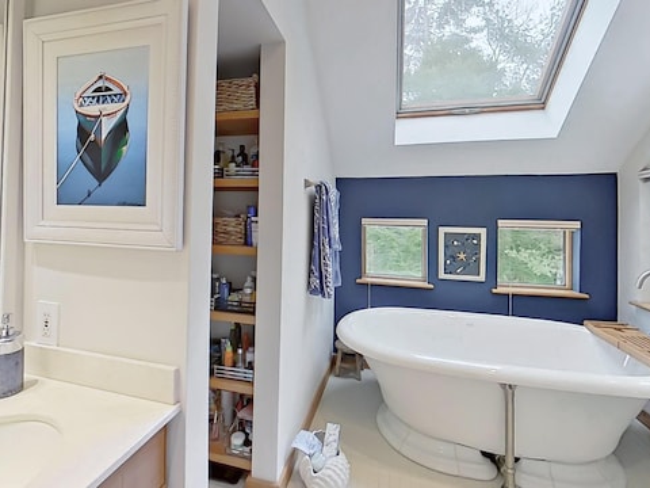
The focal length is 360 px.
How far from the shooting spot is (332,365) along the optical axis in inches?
132

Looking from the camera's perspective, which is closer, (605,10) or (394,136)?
(605,10)

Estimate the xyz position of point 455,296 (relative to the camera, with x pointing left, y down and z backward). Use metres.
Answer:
(-1.12, 0.45, -3.28)

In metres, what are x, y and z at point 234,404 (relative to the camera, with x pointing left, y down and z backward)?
(0.51, 0.91, -2.02)

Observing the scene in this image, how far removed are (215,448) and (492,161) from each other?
286cm

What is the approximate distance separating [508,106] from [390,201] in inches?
44.4

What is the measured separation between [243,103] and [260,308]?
104cm

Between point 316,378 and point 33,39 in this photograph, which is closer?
point 33,39

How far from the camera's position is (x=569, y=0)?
2246mm

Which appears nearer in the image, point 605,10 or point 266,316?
point 266,316

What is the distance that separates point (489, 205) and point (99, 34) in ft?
9.93

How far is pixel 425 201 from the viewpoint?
10.9 feet

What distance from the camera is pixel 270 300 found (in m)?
1.76

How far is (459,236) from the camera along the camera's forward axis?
129 inches

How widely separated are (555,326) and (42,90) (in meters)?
3.22

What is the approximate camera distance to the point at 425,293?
3.34 metres

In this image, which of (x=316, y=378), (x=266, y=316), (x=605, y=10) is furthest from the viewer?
(x=316, y=378)

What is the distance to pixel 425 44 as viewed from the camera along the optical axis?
252cm

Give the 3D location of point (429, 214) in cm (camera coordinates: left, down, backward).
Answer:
(-91, -26, -331)

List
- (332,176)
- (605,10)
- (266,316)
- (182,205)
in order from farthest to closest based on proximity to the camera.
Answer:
(332,176) → (605,10) → (266,316) → (182,205)

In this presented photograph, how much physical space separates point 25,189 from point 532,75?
10.0 feet

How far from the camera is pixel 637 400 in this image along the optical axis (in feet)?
6.25

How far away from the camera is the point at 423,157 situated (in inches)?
123
